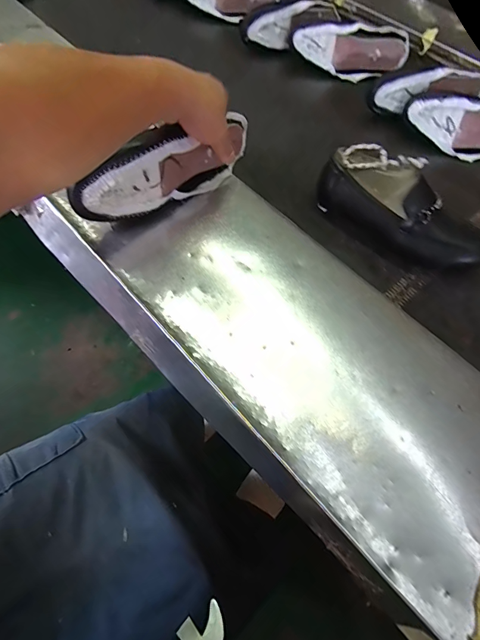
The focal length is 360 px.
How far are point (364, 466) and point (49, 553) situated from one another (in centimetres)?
37.4

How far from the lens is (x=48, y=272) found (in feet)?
3.864

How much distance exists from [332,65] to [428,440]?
77.2cm

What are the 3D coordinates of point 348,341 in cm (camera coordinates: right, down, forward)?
(11.4, 2.2, 37.9)

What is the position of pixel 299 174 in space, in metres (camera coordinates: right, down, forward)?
(0.095, -0.231, 0.569)

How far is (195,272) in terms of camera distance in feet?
1.343

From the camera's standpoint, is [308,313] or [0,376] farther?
[0,376]

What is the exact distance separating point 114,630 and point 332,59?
3.291 ft

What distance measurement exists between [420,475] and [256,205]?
35.3 cm

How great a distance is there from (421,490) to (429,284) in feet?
0.912

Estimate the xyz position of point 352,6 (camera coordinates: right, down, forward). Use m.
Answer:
(0.292, -0.812, 0.928)

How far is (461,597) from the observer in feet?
0.891

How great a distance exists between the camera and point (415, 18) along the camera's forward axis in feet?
2.985

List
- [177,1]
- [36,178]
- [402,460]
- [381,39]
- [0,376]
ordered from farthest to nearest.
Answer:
[0,376], [177,1], [381,39], [402,460], [36,178]

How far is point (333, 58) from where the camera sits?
748 millimetres

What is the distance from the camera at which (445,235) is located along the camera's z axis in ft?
1.515

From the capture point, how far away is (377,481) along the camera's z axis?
0.310 metres

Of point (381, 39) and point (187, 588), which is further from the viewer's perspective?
point (381, 39)

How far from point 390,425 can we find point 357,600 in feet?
2.260

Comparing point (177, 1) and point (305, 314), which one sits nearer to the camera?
point (305, 314)

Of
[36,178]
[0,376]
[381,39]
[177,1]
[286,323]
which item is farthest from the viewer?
[0,376]

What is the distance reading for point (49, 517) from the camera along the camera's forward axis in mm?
427

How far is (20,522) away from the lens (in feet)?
1.352
